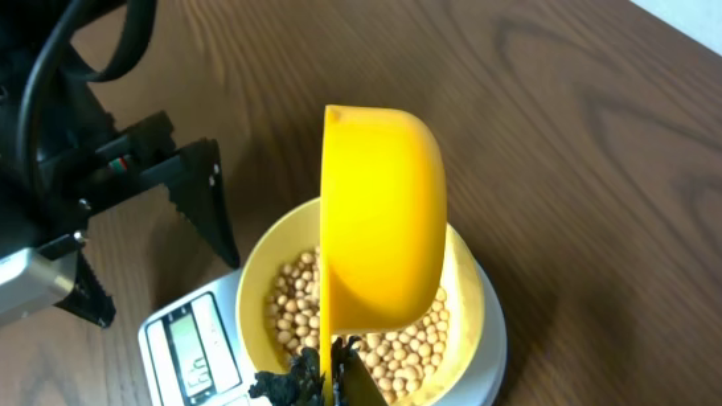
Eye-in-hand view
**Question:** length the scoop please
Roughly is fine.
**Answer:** 0.05 m

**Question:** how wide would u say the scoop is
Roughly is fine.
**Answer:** 0.03 m

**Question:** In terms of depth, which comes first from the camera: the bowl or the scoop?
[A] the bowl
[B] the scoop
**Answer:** B

